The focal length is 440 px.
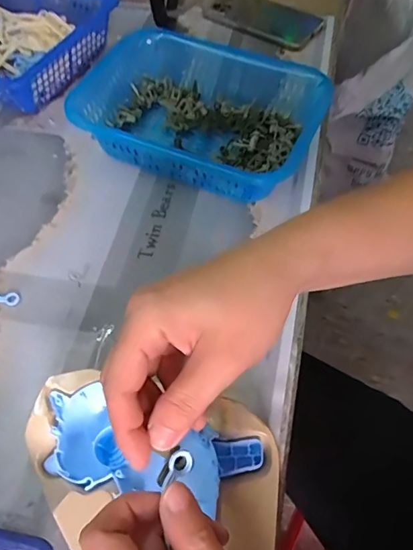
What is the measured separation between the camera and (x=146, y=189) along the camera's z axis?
50.2 centimetres

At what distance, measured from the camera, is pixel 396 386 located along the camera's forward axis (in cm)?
108.4

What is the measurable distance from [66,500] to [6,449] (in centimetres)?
10.1

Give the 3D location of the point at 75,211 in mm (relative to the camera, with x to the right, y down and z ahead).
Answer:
(-141, -66, 483)

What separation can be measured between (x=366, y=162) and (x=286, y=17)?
54.2 centimetres

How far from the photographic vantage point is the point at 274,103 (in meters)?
0.536

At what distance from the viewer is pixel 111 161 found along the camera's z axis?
517 mm

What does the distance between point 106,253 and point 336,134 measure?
0.791 meters

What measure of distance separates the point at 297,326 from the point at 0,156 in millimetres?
393

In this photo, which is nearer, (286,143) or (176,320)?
(176,320)

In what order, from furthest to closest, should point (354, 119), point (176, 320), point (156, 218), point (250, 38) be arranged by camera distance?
point (354, 119) → point (250, 38) → point (156, 218) → point (176, 320)

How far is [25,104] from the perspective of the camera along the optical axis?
1.827ft

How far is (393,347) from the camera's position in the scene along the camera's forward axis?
1135mm

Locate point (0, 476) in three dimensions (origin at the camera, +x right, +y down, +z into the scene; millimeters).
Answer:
(-165, 161, 331)

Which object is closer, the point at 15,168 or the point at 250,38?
the point at 15,168

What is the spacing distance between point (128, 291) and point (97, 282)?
1.35 inches

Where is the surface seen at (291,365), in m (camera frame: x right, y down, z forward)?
(0.074, 0.080, 0.377)

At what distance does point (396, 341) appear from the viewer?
114.4 centimetres

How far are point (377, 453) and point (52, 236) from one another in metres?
0.445

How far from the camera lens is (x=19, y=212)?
0.484 metres

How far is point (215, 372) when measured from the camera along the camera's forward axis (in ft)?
0.686

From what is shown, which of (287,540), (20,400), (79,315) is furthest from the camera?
(287,540)

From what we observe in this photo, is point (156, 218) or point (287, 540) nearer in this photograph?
point (156, 218)
